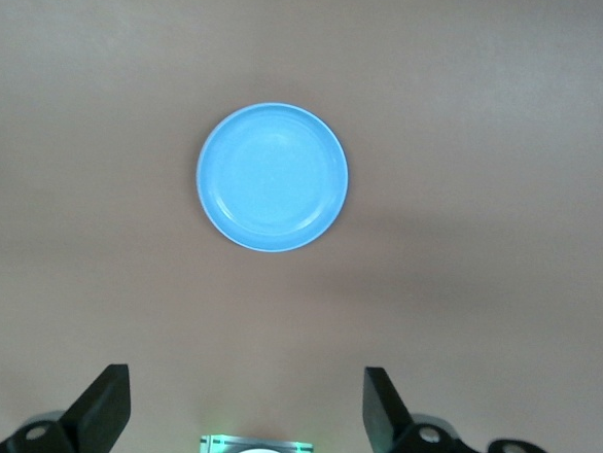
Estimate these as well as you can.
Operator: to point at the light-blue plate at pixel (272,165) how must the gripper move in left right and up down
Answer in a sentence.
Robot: The offset is 0.9 centimetres right and 10.2 centimetres up.
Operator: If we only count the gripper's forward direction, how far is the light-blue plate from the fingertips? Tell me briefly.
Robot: Around 38.9 centimetres forward.
